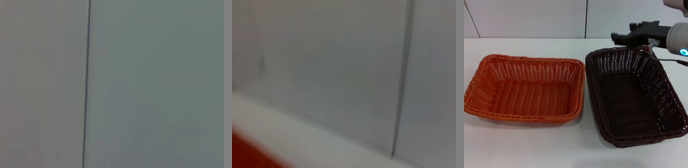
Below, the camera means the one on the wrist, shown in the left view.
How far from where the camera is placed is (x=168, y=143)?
1.748 feet

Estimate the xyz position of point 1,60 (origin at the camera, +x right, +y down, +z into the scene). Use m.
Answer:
(-0.130, -0.028, 0.605)

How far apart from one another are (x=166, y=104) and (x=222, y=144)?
0.073 metres

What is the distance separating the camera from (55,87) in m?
0.582

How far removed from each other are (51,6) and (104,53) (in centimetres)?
8.8

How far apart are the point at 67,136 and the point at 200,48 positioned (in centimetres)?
18.1

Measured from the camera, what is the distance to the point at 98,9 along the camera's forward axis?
56.9cm

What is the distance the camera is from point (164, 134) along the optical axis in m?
0.535

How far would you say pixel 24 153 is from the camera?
58.9 centimetres

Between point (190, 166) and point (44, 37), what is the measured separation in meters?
0.225

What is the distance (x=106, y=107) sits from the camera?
0.560 meters

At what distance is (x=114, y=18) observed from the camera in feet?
1.846

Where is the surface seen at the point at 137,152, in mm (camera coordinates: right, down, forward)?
(28, 74, 544)

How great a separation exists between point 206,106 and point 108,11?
15.6 cm

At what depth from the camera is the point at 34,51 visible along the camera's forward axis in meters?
0.592

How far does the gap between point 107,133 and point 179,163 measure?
0.087 meters

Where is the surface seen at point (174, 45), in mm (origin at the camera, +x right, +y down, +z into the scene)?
(68, -42, 537)

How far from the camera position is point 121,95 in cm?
55.4
